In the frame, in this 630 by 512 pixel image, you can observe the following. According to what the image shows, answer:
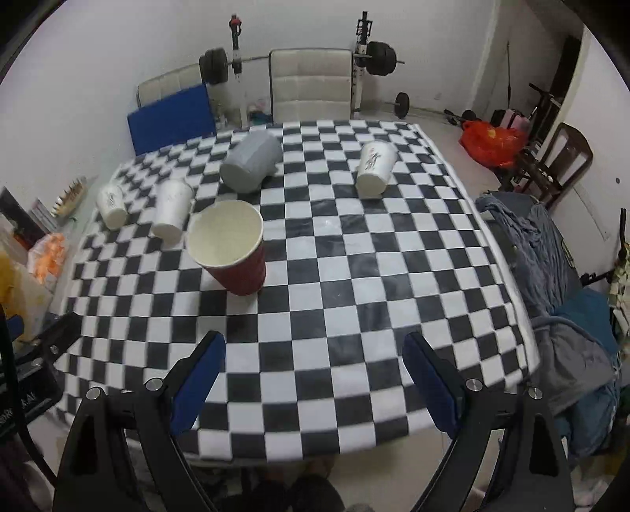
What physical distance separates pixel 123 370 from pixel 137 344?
5.3cm

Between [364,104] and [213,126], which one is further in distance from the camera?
[364,104]

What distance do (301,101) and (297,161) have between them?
0.84 metres

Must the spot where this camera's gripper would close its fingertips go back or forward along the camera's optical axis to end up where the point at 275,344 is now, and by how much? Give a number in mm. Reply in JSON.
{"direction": "forward", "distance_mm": 173}

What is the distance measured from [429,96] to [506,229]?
2.04m

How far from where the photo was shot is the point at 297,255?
36.7cm

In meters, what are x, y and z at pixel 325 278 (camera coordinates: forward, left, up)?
(0.350, -0.016, -0.016)

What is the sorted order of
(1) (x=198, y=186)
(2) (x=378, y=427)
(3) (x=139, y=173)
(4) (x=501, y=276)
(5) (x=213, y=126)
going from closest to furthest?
(2) (x=378, y=427) < (4) (x=501, y=276) < (1) (x=198, y=186) < (3) (x=139, y=173) < (5) (x=213, y=126)

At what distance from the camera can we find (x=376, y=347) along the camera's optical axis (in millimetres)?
301

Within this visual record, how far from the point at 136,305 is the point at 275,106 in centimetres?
115.3

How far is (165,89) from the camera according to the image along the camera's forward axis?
0.87m

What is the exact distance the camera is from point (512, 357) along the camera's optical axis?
0.919 ft

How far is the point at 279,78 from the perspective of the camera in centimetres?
92.2

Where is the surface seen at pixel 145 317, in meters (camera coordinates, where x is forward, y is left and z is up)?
(0.309, 0.266, -0.080)

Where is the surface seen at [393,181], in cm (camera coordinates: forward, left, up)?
(45.8, -16.1, 17.5)

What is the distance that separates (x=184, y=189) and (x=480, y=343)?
0.56 m

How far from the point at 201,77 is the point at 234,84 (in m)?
1.02

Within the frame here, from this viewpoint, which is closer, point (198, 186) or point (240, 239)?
point (240, 239)

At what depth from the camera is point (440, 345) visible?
299mm

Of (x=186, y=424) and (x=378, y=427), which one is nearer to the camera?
(x=186, y=424)

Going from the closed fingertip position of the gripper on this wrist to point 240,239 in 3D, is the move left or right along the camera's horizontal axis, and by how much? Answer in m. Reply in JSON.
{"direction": "left", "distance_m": 0.081}

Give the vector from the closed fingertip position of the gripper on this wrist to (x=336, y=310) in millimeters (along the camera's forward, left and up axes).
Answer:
(197, -28, -23)

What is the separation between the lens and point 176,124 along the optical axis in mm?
963

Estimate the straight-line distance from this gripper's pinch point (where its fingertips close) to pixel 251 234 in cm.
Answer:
15.9

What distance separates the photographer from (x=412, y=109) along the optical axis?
216.1 cm

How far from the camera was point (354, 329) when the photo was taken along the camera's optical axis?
1.028 ft

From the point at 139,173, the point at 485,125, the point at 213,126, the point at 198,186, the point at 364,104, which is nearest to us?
the point at 198,186
